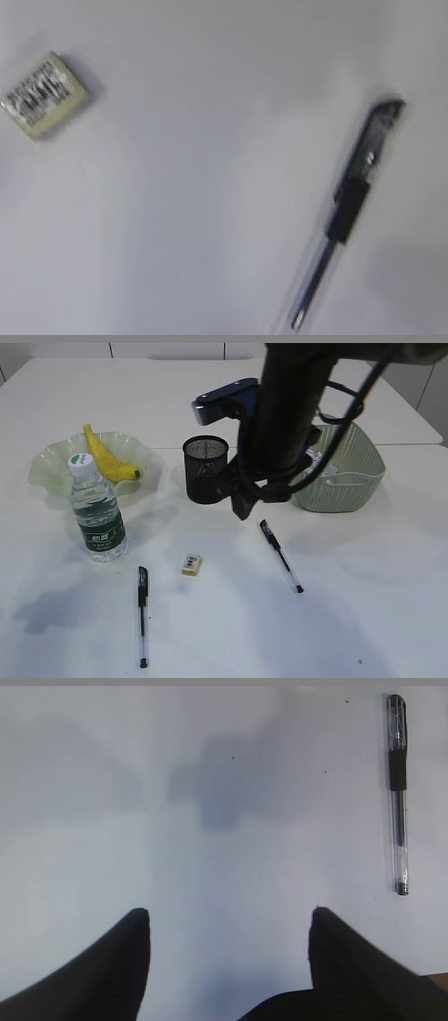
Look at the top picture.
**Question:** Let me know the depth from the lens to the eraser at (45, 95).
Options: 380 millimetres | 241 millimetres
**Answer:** 241 millimetres

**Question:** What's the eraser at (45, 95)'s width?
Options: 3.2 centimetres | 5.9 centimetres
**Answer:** 3.2 centimetres

